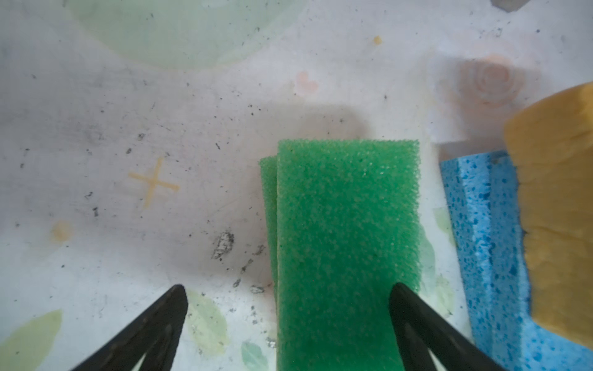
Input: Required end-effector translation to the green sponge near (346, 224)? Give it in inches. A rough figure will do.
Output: 1 in right, then 1 in up, then 1 in forward
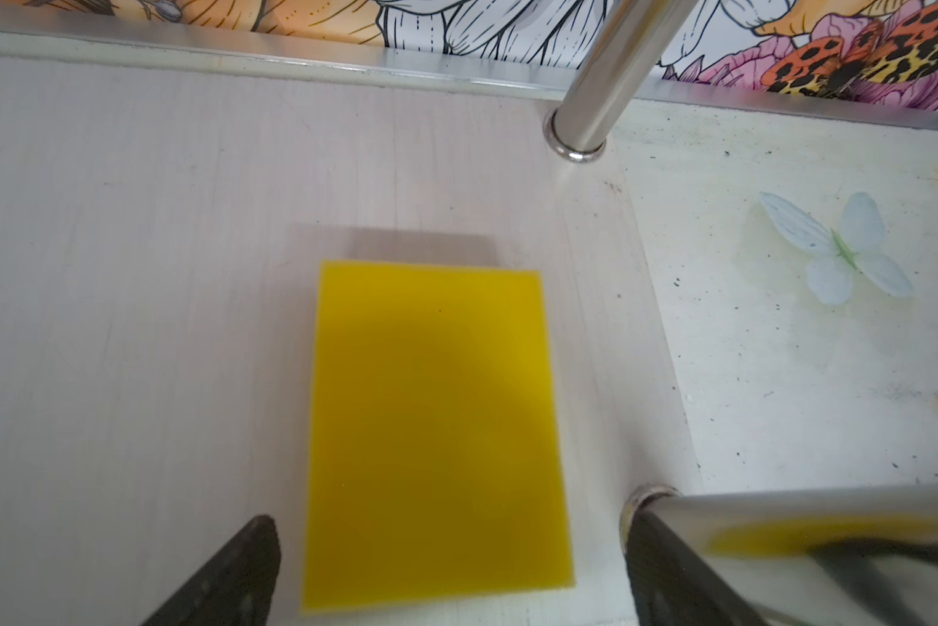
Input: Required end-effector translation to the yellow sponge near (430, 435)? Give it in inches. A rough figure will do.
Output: 0 in left, then 0 in up, then 1 in forward
